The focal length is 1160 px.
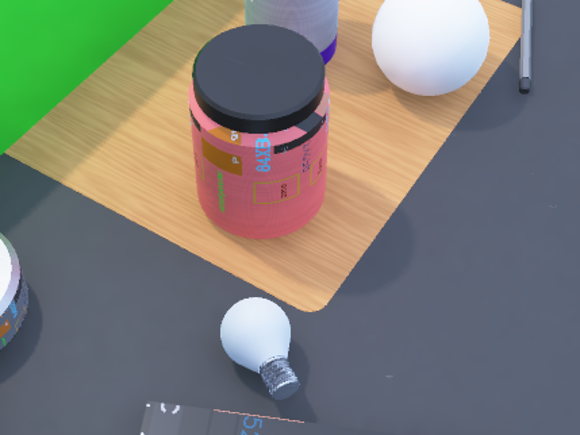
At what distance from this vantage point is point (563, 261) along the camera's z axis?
0.68m

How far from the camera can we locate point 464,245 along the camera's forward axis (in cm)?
68.8

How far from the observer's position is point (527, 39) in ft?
2.57

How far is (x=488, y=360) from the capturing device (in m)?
0.64

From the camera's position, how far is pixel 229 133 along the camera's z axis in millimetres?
617

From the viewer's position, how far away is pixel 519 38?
0.79m

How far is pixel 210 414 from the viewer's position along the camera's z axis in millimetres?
606
